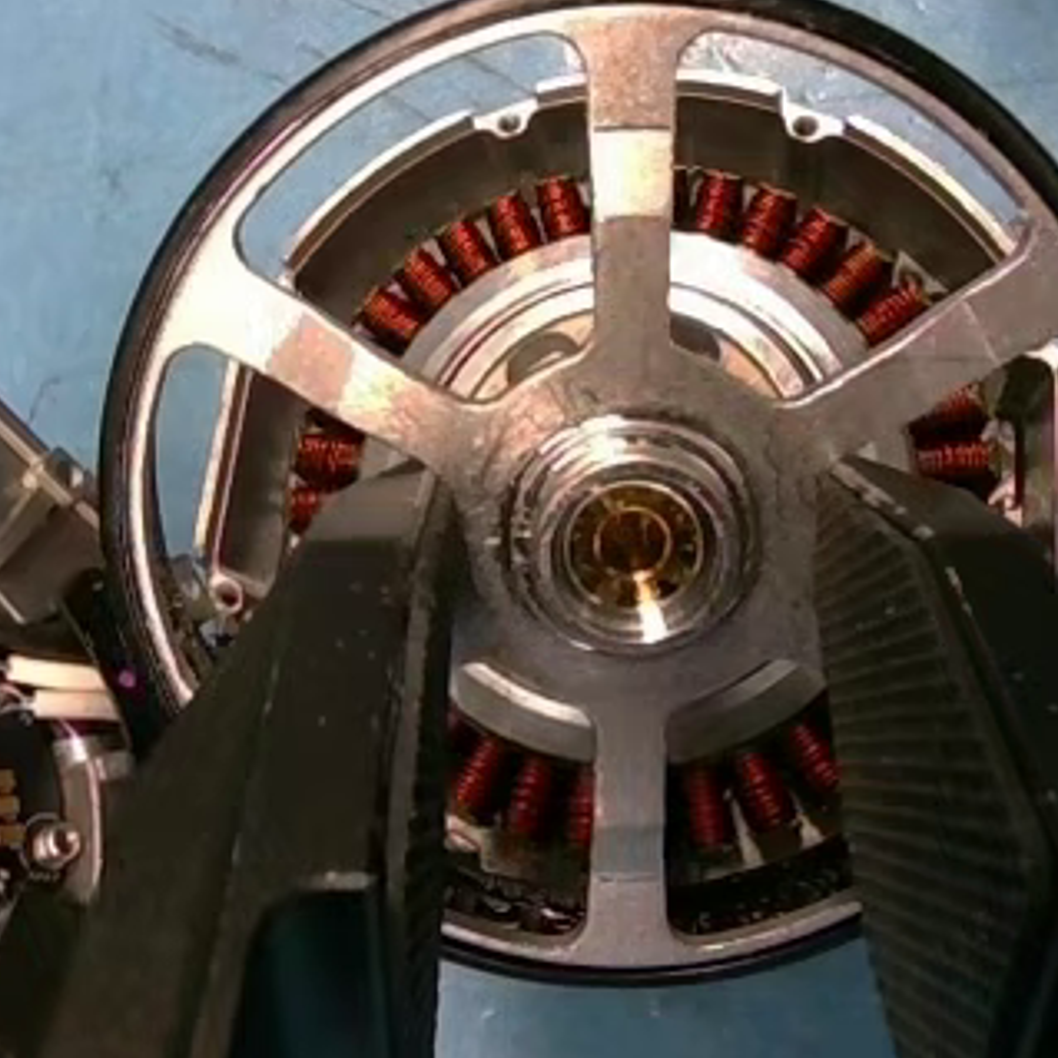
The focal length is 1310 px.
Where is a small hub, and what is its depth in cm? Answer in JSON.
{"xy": [631, 522], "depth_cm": 10.1}
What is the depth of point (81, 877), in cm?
11.8
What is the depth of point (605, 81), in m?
0.099
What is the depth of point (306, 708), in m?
0.072
